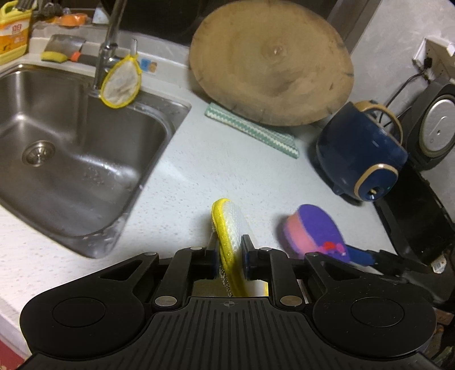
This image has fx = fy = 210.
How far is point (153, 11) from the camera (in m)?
0.384
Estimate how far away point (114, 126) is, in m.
0.433
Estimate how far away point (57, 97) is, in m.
0.419
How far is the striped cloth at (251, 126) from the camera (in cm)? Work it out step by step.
Physical size ≈ 23.0 cm
Opposite edges: (207, 106), (298, 149)
Apparent size = sqrt((298 - 207)^2 + (149 - 106)^2) = 101 px
Depth = focal length * physical size / apparent size = 210 * 23.0 / 101 = 47.8 cm
